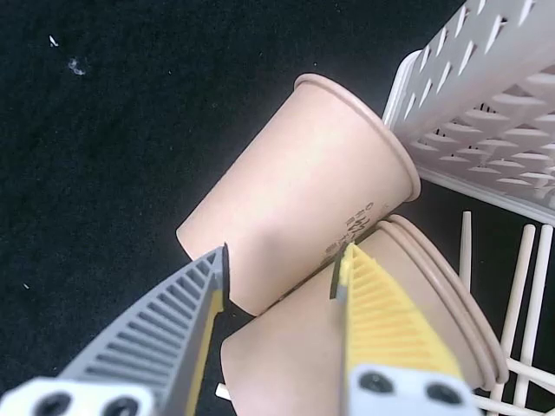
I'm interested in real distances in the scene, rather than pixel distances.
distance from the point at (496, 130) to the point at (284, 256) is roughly 9 cm
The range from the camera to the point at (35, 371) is 19 cm.
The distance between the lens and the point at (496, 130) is 15 cm.
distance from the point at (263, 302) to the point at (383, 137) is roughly 8 cm
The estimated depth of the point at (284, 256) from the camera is 16 cm.
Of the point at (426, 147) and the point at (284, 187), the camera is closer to the point at (284, 187).
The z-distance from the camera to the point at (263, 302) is 16 cm.
